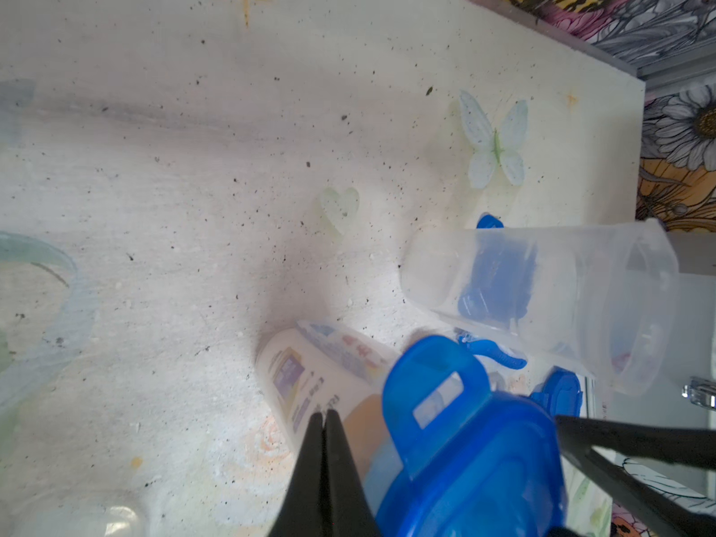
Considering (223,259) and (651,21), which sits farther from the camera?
(651,21)

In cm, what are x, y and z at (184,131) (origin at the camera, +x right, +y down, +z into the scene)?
(-10.1, -7.4, 16.3)

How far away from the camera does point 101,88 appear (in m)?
0.14

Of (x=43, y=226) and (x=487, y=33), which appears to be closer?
(x=43, y=226)

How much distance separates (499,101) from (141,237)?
33.3cm

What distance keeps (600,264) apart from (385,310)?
0.467ft

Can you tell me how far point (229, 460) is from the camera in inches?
7.71

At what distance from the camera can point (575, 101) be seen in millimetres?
383

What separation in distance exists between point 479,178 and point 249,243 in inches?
9.12

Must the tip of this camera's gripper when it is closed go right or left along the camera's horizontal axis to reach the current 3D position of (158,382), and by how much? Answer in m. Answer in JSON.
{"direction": "left", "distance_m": 0.108}

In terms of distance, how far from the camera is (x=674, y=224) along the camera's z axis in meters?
0.52

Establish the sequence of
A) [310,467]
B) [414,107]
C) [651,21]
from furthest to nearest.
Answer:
1. [651,21]
2. [414,107]
3. [310,467]

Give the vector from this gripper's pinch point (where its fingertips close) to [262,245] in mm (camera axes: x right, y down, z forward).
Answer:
(-54, -62, 99)

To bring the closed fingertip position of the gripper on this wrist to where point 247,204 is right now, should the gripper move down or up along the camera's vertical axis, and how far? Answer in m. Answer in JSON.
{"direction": "up", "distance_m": 0.086}

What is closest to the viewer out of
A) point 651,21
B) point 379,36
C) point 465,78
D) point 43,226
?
point 43,226

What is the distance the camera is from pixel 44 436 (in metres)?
0.14

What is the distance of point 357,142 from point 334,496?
211 millimetres

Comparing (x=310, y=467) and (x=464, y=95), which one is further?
(x=464, y=95)

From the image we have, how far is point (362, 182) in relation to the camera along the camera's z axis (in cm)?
23.3

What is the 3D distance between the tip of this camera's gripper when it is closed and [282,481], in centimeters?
16.3

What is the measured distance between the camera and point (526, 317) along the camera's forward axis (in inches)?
6.99

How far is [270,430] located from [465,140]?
0.28 meters

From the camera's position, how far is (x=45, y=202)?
0.435ft

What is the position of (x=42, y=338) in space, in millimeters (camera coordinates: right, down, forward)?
(-160, 33, 137)

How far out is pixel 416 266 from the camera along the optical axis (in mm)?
259

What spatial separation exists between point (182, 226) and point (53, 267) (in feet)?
0.21

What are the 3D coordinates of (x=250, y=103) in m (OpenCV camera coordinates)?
(-0.069, -0.098, 0.182)
